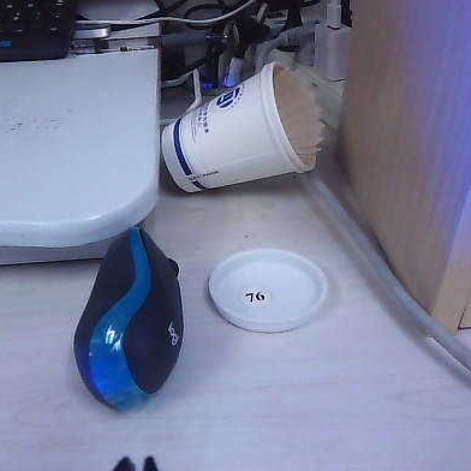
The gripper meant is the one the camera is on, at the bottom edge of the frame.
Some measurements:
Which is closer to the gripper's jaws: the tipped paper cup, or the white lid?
the white lid
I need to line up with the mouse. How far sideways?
left: 2.2 cm
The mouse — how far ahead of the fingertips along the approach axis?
12.8 cm
